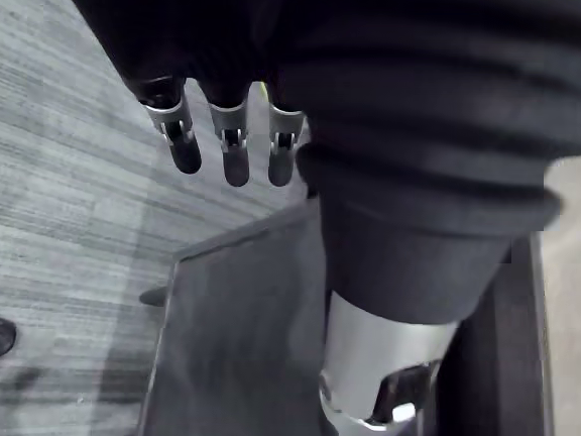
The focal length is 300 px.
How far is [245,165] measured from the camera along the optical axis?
0.625 ft

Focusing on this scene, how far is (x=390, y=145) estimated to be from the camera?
55 millimetres

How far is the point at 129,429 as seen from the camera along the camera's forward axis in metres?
0.539

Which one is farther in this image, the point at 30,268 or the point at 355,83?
the point at 30,268

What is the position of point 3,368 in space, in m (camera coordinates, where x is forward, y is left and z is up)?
(0.456, 0.436, -0.229)

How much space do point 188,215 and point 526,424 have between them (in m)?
0.643

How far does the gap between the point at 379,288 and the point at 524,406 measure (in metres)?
0.097

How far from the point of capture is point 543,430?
104 mm

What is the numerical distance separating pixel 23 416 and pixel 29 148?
0.432 meters

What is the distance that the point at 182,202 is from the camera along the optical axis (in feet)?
2.175

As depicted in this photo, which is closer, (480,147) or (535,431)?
(480,147)

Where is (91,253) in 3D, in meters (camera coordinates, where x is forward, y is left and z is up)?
(0.555, 0.361, -0.065)

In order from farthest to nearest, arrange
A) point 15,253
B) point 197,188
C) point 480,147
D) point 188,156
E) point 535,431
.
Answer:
point 197,188, point 15,253, point 188,156, point 535,431, point 480,147

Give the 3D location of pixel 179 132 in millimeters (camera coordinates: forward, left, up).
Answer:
(156, 56, 43)

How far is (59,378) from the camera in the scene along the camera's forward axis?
494 millimetres

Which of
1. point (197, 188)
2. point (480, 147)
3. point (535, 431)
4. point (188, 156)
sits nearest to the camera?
point (480, 147)

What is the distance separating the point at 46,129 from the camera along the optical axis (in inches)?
21.64

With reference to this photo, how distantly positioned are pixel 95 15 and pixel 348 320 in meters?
0.093

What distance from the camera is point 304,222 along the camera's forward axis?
0.852 feet

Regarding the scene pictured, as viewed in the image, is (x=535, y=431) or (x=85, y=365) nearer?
(x=535, y=431)

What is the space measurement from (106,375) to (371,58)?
2.174ft

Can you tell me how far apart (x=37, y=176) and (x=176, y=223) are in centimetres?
24.1

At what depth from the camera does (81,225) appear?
55.4 centimetres
